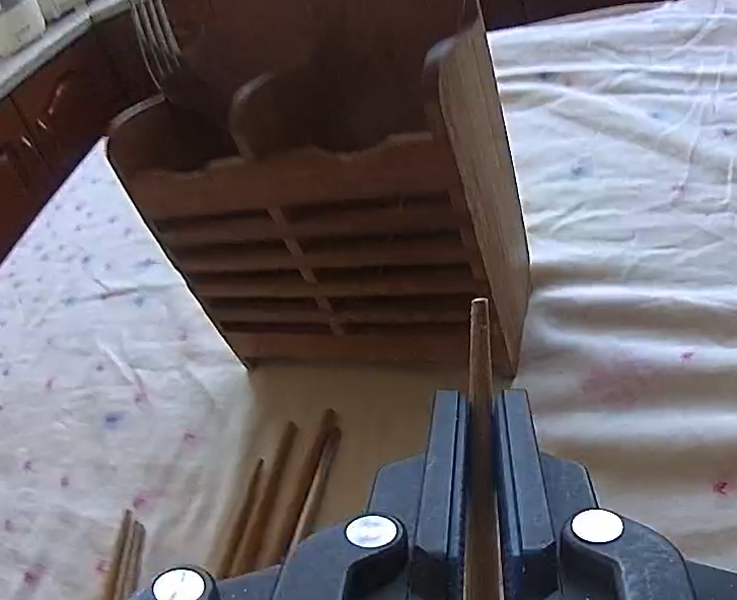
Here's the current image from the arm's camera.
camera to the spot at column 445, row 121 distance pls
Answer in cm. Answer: About 17.7 centimeters.
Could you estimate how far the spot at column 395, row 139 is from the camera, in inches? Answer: About 7.5 inches.
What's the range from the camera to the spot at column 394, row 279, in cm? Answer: About 23.5 centimeters.
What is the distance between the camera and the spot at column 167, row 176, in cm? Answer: About 23.5 centimeters.
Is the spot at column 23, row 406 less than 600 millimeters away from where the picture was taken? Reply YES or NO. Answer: YES.
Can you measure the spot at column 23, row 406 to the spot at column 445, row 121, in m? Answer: About 0.325 meters.
